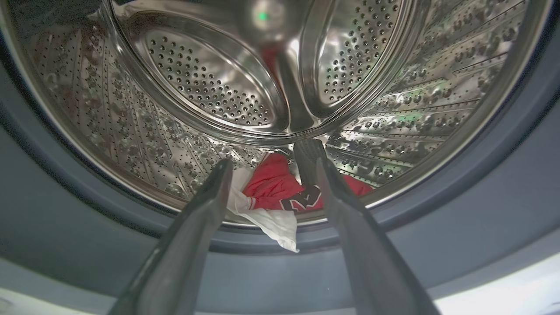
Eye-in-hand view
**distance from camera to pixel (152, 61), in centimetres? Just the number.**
34.6

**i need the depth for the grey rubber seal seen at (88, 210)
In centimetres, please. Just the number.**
14.2

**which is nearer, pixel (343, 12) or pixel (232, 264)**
pixel (232, 264)

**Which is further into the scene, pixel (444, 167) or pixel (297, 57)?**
pixel (297, 57)

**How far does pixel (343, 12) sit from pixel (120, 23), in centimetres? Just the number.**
36.1

